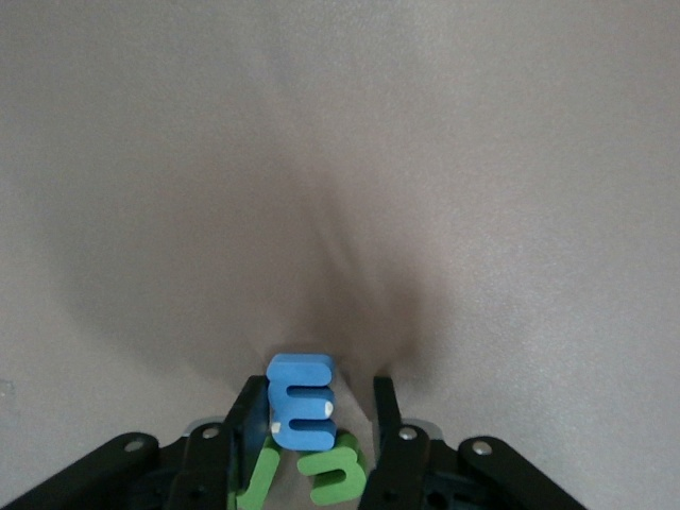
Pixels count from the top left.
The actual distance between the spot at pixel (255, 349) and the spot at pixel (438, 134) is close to 10.0 cm.
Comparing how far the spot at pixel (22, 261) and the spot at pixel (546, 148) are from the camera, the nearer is the spot at pixel (546, 148).
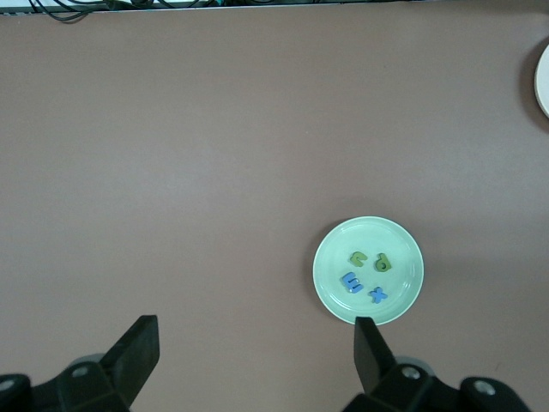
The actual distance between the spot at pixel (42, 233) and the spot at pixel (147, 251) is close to 20.7 cm.
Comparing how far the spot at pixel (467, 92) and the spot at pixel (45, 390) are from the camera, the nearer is the spot at pixel (45, 390).
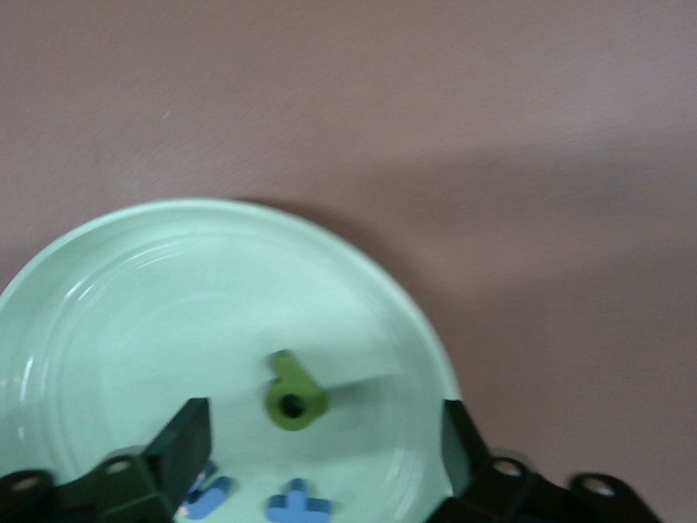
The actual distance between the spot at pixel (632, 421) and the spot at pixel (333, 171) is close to 17.3 cm.
